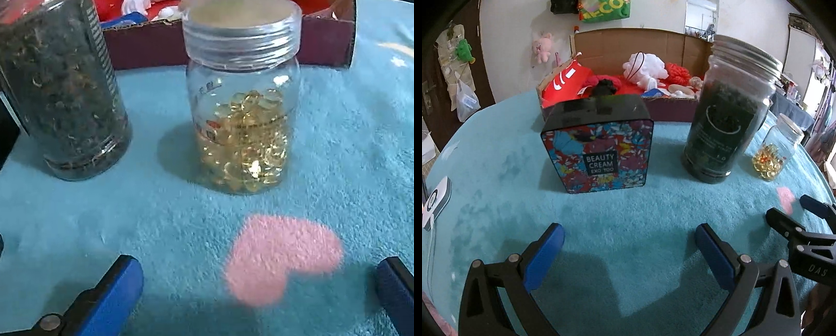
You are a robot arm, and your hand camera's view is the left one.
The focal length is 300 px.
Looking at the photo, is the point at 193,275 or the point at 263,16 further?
the point at 193,275

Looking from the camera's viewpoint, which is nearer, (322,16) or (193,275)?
(193,275)

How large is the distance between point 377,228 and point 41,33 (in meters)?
0.16

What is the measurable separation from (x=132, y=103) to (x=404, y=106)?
182 mm

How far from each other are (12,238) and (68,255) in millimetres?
44

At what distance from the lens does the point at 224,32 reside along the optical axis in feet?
0.27

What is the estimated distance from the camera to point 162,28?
0.600ft

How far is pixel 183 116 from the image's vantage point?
177 millimetres

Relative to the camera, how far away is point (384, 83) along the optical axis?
0.18 m

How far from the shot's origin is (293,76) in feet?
0.34

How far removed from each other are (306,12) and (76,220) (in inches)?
10.75

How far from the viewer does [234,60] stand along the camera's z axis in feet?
0.29

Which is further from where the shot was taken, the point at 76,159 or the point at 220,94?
the point at 76,159

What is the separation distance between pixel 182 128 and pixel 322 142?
0.08 meters

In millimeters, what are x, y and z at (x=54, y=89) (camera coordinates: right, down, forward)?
(-68, -34, 116)

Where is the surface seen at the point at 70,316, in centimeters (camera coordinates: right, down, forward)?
(-4.2, 4.3, 7.4)

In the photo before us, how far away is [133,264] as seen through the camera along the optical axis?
107 mm

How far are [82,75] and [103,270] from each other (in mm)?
85

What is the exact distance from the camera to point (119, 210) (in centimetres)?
13.9

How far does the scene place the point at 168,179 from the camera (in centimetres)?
14.7

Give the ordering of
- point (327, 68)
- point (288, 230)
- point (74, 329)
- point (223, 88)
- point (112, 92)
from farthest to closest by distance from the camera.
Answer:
point (327, 68) → point (112, 92) → point (288, 230) → point (223, 88) → point (74, 329)

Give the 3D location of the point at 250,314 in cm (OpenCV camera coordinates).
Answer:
(1.4, 5.4, 9.9)

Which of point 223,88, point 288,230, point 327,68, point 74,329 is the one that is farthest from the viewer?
point 327,68
